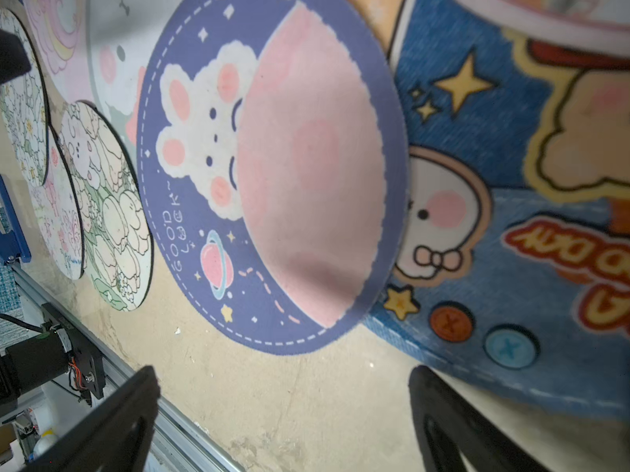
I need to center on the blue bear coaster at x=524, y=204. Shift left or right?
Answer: right
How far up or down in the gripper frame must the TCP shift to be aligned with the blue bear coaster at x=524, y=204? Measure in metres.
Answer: up 0.060 m
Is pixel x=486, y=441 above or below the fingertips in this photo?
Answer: below
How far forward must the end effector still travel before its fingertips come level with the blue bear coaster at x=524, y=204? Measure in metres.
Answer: approx. 0.012 m
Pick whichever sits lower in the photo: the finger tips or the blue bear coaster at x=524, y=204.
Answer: the finger tips
